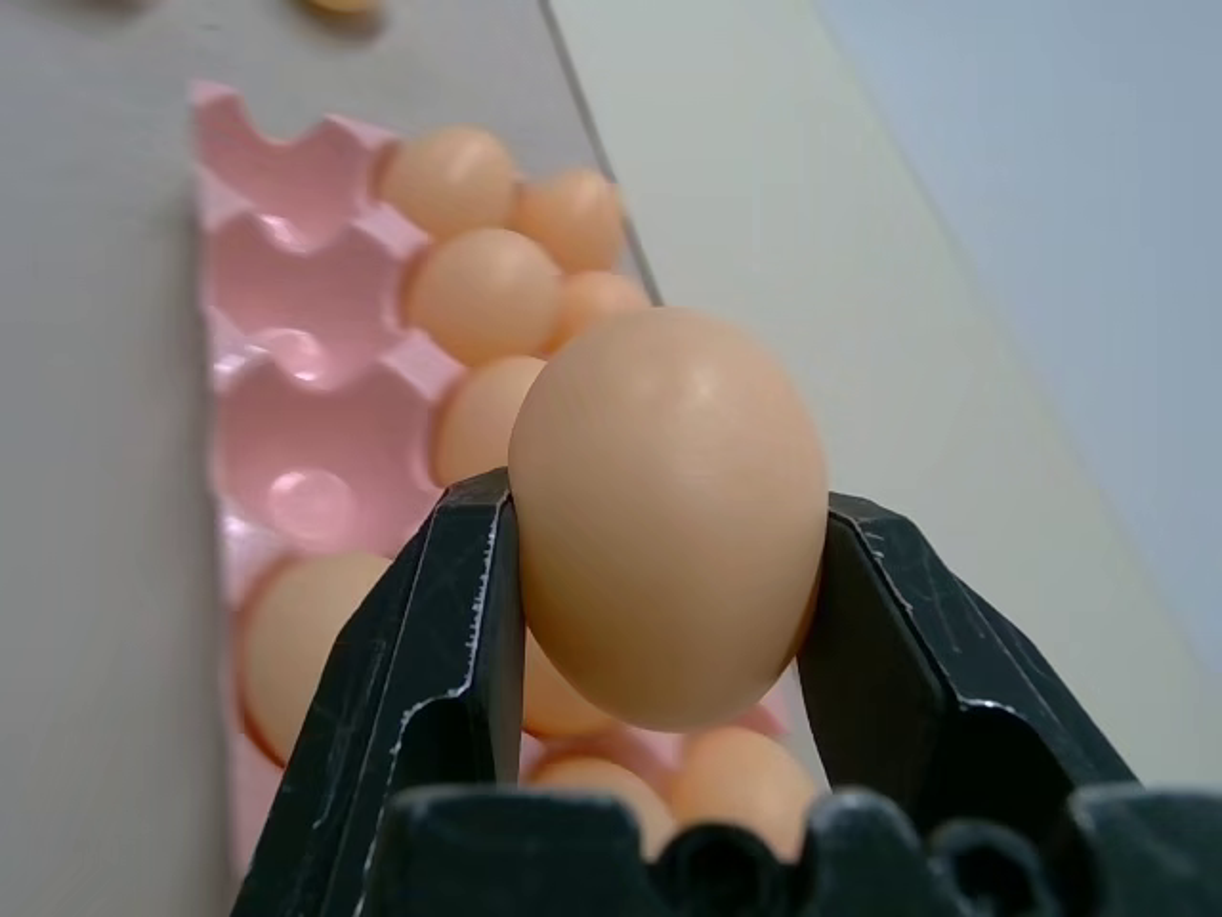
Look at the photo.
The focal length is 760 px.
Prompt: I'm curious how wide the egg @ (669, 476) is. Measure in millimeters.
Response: Maybe 35 mm.

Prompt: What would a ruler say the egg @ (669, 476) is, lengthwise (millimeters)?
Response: That's around 49 mm.

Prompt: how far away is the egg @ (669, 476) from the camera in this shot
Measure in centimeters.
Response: Close to 7.9 cm.

